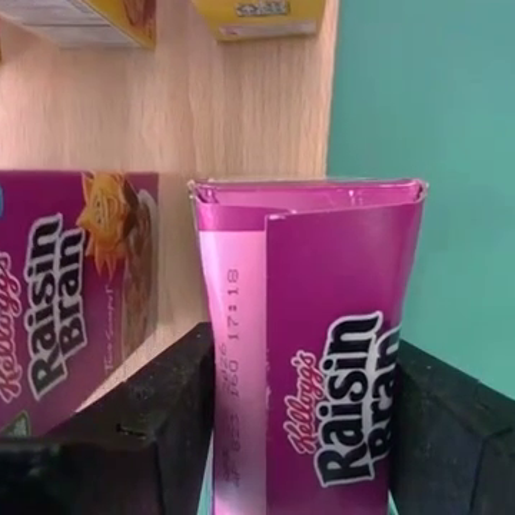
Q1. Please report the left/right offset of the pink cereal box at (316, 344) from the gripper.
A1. 2 millimetres to the right

